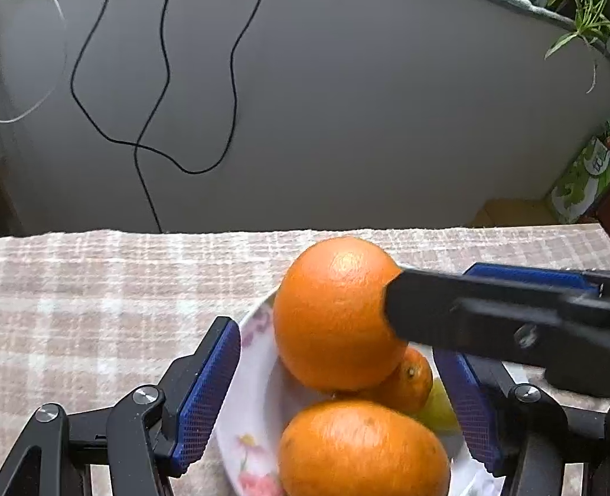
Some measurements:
> Can you tell if the spot at column 563, row 221 is closer to the camera than the spot at column 137, row 5? Return a boolean.
False
> Work out how far the spot at column 531, row 162 is from the camera's viewpoint.
68.6 centimetres.
> How far away from the viewer does the spot at column 516, row 357 sit?
6.4 centimetres.
> From this vantage point, how far off is the spot at column 308, row 436?
12.3 centimetres.
> Is the spot at column 159, row 323 in excess of 9 centimetres from the lens? Return a boolean.
True
> Please give distance of the spot at column 205, row 311 from the spot at column 516, row 357.
18.2 centimetres.
> camera to the spot at column 205, row 311 distance pls
21.3 centimetres.
> how far away is the spot at column 308, row 436 from the spot at column 531, row 162
79.8 centimetres.
